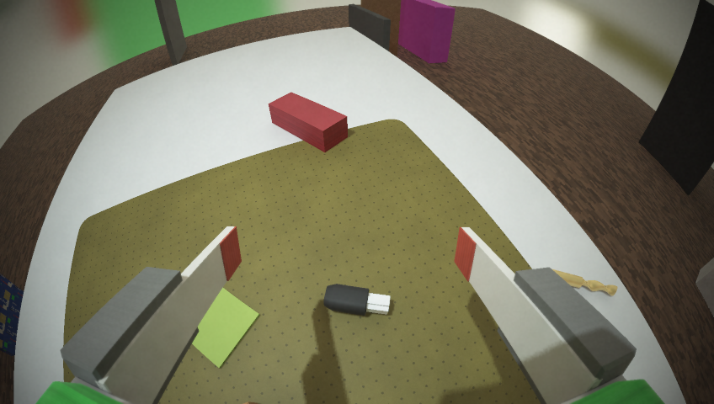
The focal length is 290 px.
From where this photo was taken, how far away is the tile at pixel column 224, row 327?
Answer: 0.176 meters
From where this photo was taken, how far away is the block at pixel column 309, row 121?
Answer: 0.294 meters
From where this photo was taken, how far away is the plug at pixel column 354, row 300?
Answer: 0.182 meters
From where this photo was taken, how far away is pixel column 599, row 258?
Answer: 0.210 meters
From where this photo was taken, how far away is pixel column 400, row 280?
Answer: 0.207 meters
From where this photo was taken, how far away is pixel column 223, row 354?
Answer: 0.163 meters
